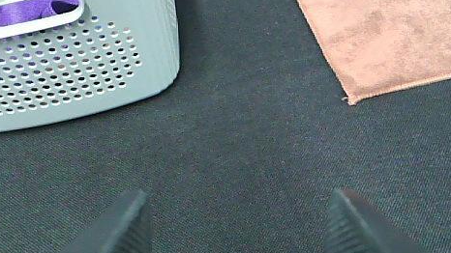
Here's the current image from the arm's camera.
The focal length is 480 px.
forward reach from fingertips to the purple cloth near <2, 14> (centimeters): 27.2
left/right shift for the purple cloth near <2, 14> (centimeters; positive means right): -17.7
